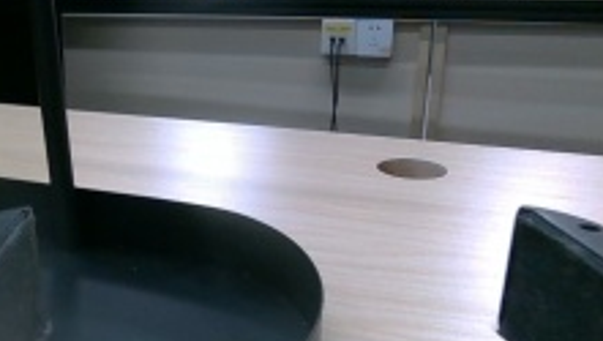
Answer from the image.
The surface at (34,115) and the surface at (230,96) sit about 0.97 m from each other.
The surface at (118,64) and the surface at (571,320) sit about 1.62 m from each other.
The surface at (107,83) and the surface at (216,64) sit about 0.33 m from each other.
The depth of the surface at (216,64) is 1.52 m.
